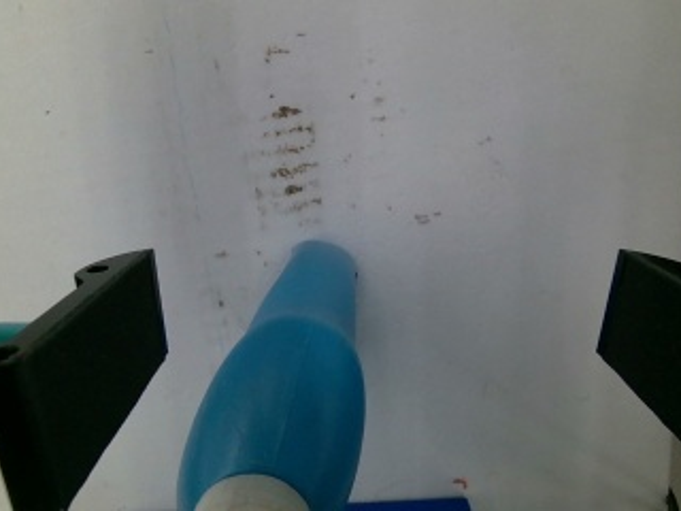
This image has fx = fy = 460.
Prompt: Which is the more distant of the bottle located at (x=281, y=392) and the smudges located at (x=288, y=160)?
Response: The smudges

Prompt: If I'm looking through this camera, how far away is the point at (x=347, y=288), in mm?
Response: About 228 millimeters

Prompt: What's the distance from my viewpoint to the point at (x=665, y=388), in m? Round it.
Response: About 0.08 meters

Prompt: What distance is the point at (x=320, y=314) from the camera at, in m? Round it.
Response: About 0.16 meters

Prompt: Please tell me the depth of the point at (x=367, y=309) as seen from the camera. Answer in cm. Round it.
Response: About 29 centimeters

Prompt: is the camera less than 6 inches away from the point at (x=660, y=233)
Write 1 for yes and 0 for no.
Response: 0

